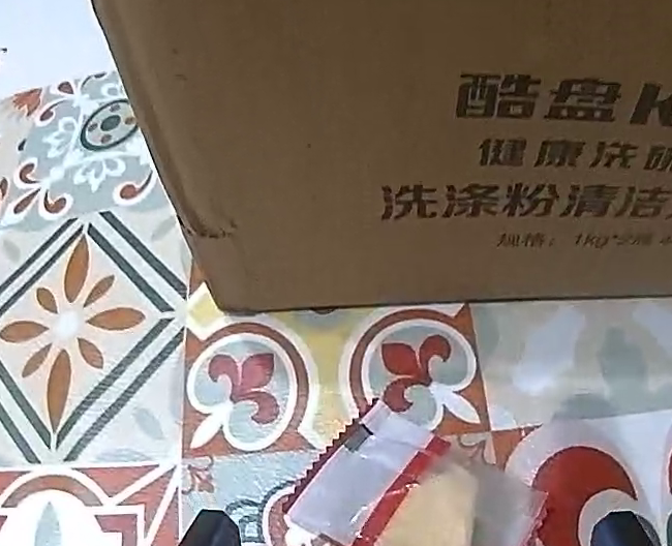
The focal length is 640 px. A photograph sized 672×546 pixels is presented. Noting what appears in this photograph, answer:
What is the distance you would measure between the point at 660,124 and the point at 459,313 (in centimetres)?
9.1

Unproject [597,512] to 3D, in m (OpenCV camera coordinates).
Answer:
(0.072, 0.066, 0.157)

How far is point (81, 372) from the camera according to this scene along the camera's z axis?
7.69 inches

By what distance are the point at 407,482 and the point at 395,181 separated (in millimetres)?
77

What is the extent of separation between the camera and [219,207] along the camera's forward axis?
0.15 metres

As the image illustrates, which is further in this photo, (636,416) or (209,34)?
(636,416)

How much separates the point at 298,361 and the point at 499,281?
0.07m

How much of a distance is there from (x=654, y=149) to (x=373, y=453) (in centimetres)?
10.8

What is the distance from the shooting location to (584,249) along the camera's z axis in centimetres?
16.7

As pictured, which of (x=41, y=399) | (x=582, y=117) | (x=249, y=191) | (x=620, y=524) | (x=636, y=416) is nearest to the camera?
(x=620, y=524)

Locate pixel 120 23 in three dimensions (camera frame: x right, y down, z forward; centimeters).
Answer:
(-4.0, -4.6, 10.5)

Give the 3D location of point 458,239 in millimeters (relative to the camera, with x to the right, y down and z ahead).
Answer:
(32, -9, 164)

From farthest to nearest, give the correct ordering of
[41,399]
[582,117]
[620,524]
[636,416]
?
[41,399] > [636,416] > [582,117] > [620,524]

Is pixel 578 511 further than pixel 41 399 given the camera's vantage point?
No

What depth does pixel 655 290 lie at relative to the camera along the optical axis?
0.18 metres

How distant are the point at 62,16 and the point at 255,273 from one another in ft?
0.83

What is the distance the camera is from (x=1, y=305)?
21.5cm

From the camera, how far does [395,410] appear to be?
0.18m

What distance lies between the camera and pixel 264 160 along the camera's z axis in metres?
0.14

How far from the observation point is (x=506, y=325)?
0.19 meters

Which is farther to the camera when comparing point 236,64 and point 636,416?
point 636,416

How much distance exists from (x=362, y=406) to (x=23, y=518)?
11.3 centimetres

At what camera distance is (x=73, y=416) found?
7.37 inches
